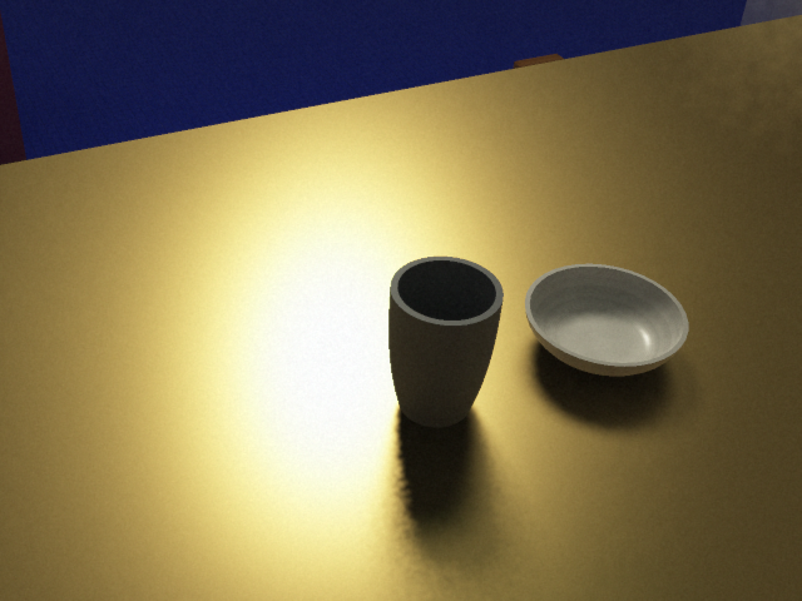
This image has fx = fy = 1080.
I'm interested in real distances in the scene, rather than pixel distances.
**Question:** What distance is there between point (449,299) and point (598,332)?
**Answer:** ~117 mm.

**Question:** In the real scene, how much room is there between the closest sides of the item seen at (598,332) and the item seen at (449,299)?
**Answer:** ~42 mm.

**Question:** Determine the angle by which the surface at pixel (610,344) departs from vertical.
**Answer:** ~90 deg.

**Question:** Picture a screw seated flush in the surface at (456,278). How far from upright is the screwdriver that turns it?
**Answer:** ~89 deg.

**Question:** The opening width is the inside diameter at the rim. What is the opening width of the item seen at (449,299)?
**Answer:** ~52 mm.

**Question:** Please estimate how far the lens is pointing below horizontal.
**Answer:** ~38 deg.

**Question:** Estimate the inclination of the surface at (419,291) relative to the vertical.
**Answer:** ~1 deg.

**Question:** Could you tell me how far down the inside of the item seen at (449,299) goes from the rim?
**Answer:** ~74 mm.

